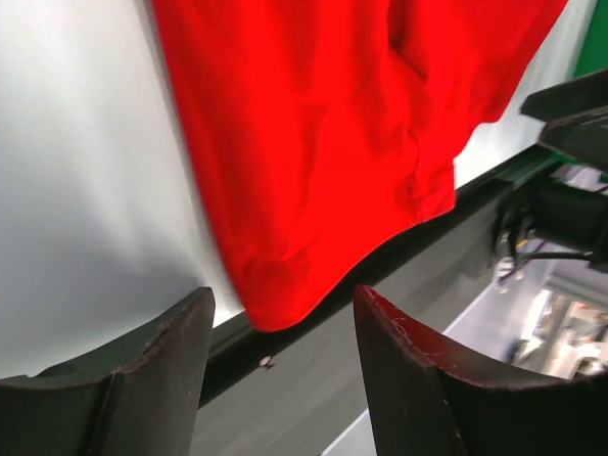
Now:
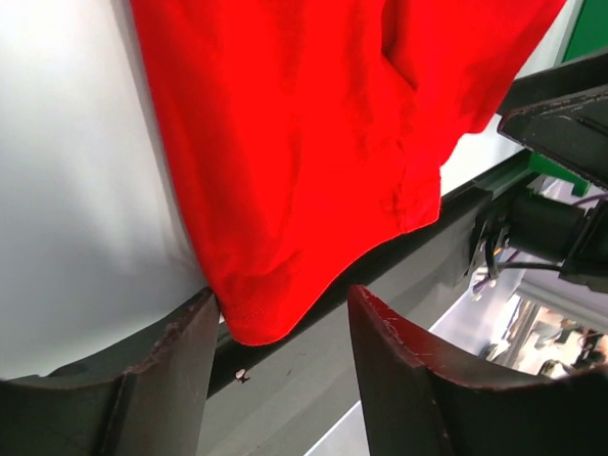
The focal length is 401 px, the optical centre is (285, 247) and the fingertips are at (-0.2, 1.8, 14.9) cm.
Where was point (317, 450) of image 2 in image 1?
[343, 440]
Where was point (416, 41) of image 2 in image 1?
[424, 35]
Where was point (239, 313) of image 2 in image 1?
[258, 299]
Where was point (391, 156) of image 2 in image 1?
[403, 148]
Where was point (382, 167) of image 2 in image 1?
[395, 158]
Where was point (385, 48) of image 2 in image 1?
[393, 42]
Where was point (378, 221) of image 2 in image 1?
[393, 211]
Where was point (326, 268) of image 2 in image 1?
[343, 257]
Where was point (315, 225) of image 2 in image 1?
[330, 215]
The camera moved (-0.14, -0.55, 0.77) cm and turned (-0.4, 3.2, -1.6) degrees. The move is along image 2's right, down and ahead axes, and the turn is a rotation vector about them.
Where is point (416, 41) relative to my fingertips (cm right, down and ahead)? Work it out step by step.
Same point in image 1: (424, 35)
Lens distortion: small
Without the rotation = (424, 35) rotated by (0.4, -3.2, 1.6) degrees = (406, 39)
Parallax in x = 406 - 416 = -10 px
Pixels from centre = 406 - 285 = 121 px
Depth = (focal length * move right - pixels from centre * move ahead) / parallax = (401 * (-0.14) - 121 * 0.77) / (-10) = (-56.14 - 93.17) / (-10) = -149.31 / (-10) = 14.9 cm
Right of the camera = (x - centre x) * depth / focal length = (416 - 285) * 14.9 / 401 = 4.9 cm
Down from the camera = (y - centre y) * depth / focal length = (41 - 247) * 14.9 / 401 = -7.7 cm
Offset = (right, down, depth) - fingertips = (4.9, -7.7, 14.9) - (-0.2, 1.8, 14.9) = (5.1, -9.5, 0.0) cm
If I closed now, would that point be between the fingertips? no
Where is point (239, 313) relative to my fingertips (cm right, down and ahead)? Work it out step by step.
Same point in image 1: (258, 299)
Lens distortion: small
Without the rotation = (258, 299) rotated by (0.4, -3.2, 1.6) degrees = (234, 295)
Parallax in y = 295 - 313 = -18 px
Pixels from centre = 295 - 247 = 48 px
Depth = (focal length * move down - pixels from centre * move ahead) / parallax = (401 * (-0.55) - 48 * 0.77) / (-18) = (-220.55 - 36.96) / (-18) = -257.51 / (-18) = 14.3 cm
Right of the camera = (x - centre x) * depth / focal length = (239 - 285) * 14.3 / 401 = -1.6 cm
Down from the camera = (y - centre y) * depth / focal length = (313 - 247) * 14.3 / 401 = 2.4 cm
Offset = (right, down, depth) - fingertips = (-1.6, 2.4, 14.3) - (-0.2, 1.8, 14.9) = (-1.4, 0.6, -0.6) cm
If I closed now, would that point be between the fingertips? yes
